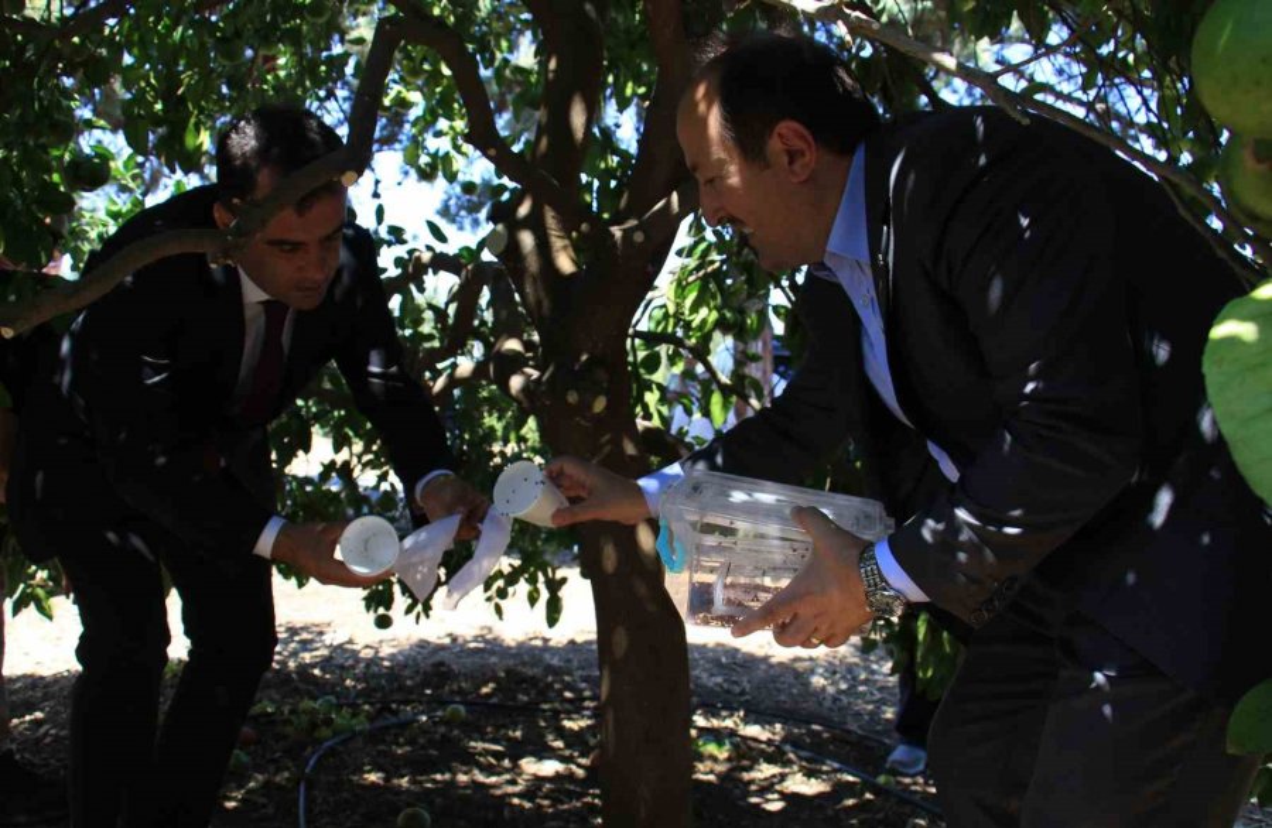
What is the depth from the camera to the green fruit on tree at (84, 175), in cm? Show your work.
Opposite edges: (64, 172), (110, 172)
Physical size across the line of sight ≈ 11.5 cm
Size in pixels = 110 − 64 = 46 px
Focal length ≈ 1430 px
Depth = focal length × physical size ÷ size in pixels = 1430 × 11.5 ÷ 46 = 357.5 cm
